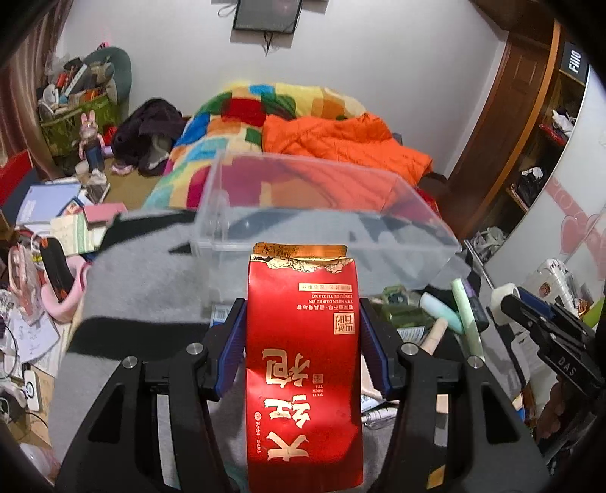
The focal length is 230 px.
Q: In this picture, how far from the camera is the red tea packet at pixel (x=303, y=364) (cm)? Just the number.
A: 9.2
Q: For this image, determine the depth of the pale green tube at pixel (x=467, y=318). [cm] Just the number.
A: 20.1
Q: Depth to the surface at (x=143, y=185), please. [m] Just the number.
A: 0.675
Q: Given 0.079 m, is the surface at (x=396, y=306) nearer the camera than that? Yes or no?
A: No
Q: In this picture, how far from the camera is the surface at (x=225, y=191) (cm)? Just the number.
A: 28.4
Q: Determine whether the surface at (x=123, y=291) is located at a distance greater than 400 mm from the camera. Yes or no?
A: No
